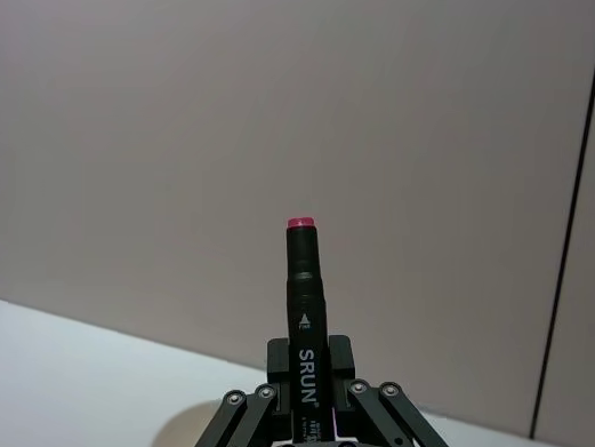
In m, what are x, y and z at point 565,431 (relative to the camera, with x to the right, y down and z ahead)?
(0.248, 0.193, 0.415)

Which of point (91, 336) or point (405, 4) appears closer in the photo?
point (405, 4)

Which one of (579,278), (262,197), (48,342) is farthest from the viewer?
(48,342)

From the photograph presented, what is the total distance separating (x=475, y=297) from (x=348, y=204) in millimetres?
147

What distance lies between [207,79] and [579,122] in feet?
1.142

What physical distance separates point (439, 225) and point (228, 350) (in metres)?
0.292

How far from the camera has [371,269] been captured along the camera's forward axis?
45.0 cm

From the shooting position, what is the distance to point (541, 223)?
380mm

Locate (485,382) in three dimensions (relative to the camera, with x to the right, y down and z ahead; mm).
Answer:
(182, 153, 433)

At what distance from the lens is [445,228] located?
1.351 ft

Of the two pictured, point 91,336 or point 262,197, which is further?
point 91,336

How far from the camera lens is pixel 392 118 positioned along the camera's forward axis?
40.7cm

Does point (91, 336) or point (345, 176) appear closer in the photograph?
point (345, 176)

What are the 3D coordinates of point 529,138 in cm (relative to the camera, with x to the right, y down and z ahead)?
(19.1, -7.0, 36.8)

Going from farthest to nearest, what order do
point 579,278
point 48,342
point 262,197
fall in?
point 48,342 → point 262,197 → point 579,278

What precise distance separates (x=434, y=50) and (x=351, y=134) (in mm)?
102

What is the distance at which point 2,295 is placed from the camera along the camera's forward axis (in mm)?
705

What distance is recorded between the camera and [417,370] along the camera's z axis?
0.458 meters

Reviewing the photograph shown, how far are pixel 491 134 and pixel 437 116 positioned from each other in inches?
1.86

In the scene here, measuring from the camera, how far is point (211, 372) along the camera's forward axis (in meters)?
0.531

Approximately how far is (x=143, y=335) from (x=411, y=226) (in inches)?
15.18

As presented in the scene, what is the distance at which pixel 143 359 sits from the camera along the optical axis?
55.0 centimetres

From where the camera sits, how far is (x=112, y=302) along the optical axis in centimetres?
61.0
